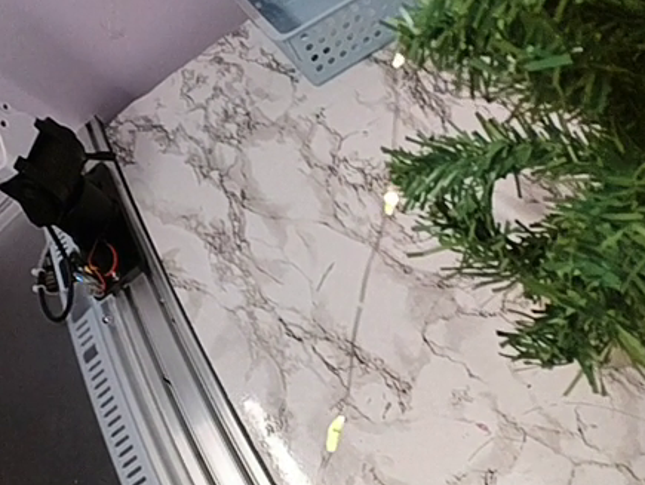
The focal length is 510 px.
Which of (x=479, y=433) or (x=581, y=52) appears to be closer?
(x=581, y=52)

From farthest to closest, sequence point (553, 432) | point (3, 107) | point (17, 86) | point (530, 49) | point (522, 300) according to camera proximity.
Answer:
point (17, 86) > point (3, 107) > point (522, 300) > point (553, 432) > point (530, 49)

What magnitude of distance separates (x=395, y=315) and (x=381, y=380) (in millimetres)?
52

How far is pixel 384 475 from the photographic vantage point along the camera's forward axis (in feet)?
1.071

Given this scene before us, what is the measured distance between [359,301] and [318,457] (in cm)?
12.5

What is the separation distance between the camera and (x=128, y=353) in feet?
1.482

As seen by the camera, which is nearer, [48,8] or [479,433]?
[479,433]

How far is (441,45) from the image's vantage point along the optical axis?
0.139 meters

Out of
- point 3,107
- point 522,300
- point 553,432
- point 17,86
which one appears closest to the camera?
point 553,432

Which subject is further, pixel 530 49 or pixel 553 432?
pixel 553 432

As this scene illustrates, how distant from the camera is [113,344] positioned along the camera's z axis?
18.34 inches

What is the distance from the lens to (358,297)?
1.321 feet

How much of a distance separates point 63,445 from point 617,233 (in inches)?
19.45

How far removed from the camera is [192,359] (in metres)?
0.427

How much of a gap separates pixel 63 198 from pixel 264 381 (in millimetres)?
264

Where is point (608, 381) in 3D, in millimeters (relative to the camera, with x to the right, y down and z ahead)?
(197, 94, 304)

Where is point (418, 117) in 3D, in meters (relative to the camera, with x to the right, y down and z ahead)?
(0.092, -0.119, 0.473)

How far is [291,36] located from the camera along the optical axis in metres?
0.471

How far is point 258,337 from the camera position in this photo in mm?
415

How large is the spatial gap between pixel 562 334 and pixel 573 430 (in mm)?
221

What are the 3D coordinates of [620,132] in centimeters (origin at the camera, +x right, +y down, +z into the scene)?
(9.6, -3.6, 14.4)

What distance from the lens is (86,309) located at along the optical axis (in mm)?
502

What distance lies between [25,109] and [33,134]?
0.830ft
